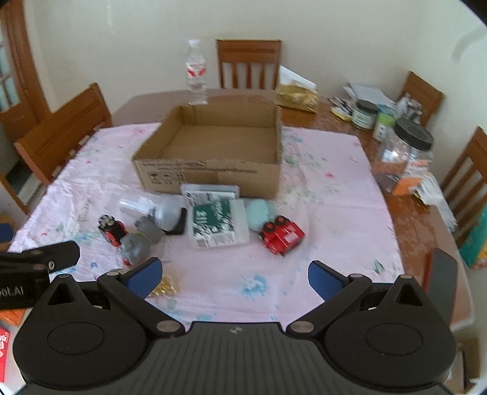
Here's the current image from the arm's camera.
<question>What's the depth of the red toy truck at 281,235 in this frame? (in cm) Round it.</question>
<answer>Around 31 centimeters</answer>
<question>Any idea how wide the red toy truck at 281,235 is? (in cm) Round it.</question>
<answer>Around 5 centimeters</answer>
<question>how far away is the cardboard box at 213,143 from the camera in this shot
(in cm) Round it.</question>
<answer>Around 49 centimeters</answer>
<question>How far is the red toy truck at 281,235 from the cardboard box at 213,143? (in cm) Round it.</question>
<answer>Around 28 centimeters</answer>
